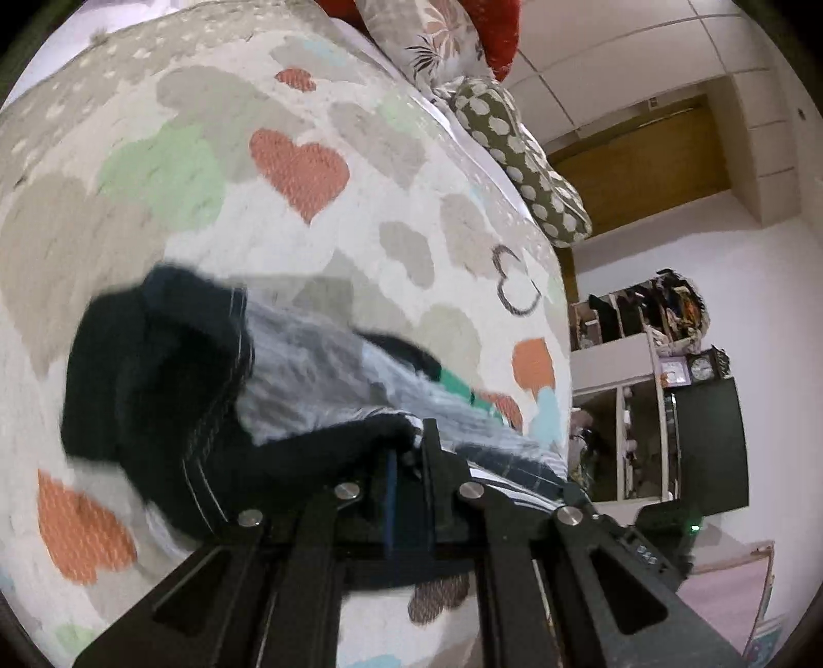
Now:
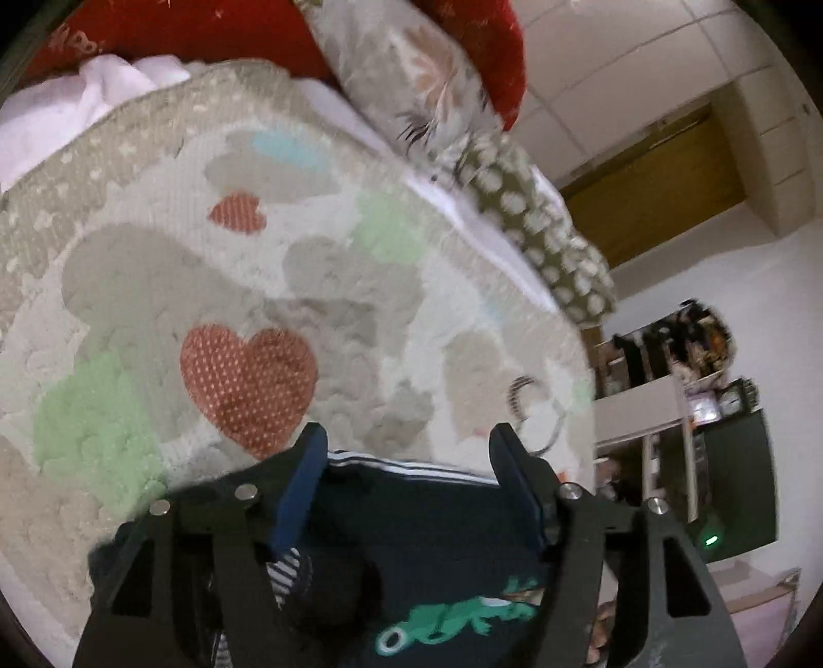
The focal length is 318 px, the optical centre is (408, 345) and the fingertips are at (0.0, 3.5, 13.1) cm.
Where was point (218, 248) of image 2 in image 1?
[281, 94]
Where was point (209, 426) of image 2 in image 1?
[265, 182]
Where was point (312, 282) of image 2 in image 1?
[346, 126]
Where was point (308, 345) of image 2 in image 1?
[343, 159]
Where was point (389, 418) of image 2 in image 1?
[399, 222]
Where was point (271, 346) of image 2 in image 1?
[316, 152]
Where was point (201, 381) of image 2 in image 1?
[263, 156]
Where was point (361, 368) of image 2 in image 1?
[379, 184]
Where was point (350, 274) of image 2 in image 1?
[373, 130]
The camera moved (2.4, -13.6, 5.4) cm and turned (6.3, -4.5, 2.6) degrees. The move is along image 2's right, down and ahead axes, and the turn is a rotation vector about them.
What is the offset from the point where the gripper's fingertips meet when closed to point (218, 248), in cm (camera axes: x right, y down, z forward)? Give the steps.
Match in image 1: (281, 94)
Lens distortion: too large to triangulate
Estimated depth ≈ 18.6 cm
Right of the camera ≈ -13.3 cm
Down from the camera ≈ -6.8 cm
From the fingertips = (right, down, depth) - fingertips = (-13.3, -6.8, 18.6) - (0.0, 3.5, 13.1) = (-13.3, -10.3, 5.5) cm
If I closed now, would that point be between the fingertips? no
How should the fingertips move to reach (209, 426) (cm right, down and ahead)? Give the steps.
Match in image 1: (265, 182)
Lens distortion: too large to triangulate
Estimated depth ≈ 15.2 cm
Right of the camera ≈ -11.4 cm
Down from the camera ≈ 4.6 cm
From the fingertips = (right, down, depth) - fingertips = (-11.4, 4.6, 15.2) - (0.0, 3.5, 13.1) = (-11.4, 1.1, 2.1) cm
If I closed now, would that point be between the fingertips? no
